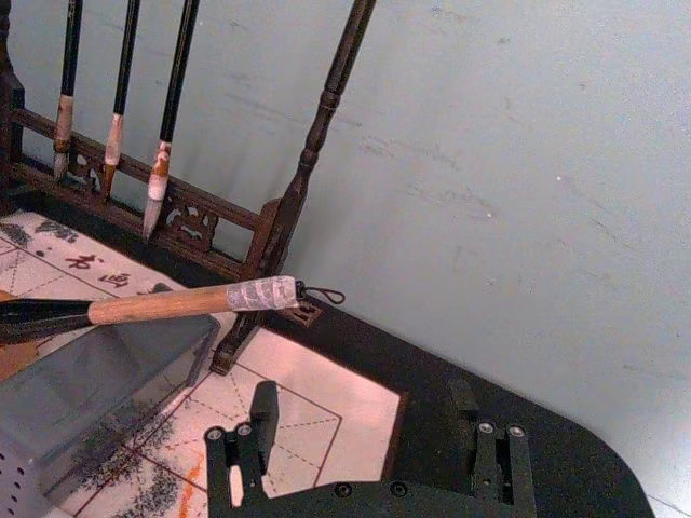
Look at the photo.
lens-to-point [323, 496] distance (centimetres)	9.7
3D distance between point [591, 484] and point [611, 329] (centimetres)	13.4
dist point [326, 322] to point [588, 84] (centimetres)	30.0
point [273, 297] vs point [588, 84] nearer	point [273, 297]
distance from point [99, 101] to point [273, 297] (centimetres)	38.6
